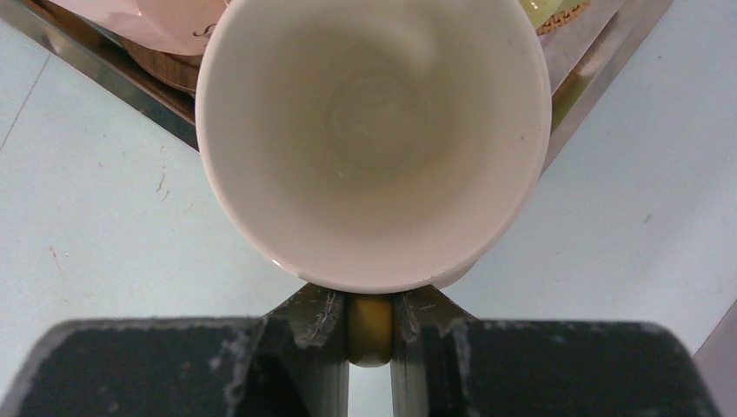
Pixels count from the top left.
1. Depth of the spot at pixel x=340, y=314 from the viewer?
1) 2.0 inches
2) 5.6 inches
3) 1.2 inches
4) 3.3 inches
4
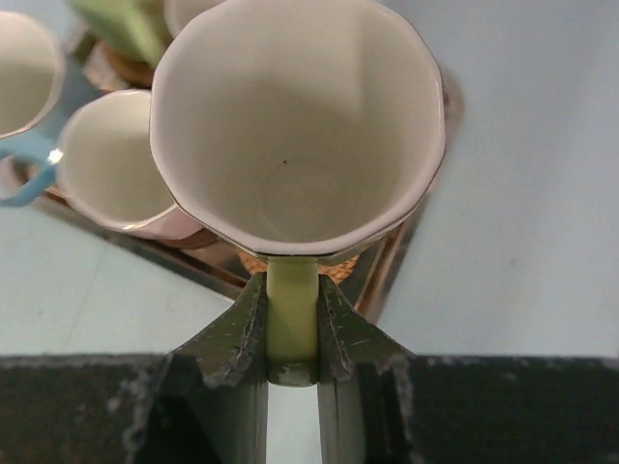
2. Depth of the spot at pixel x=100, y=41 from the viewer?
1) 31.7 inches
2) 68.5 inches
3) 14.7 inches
3
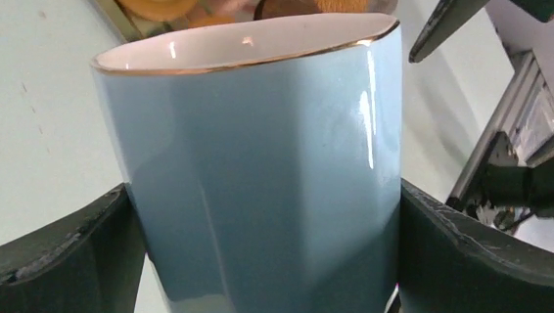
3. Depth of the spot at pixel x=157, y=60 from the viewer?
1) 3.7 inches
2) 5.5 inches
2
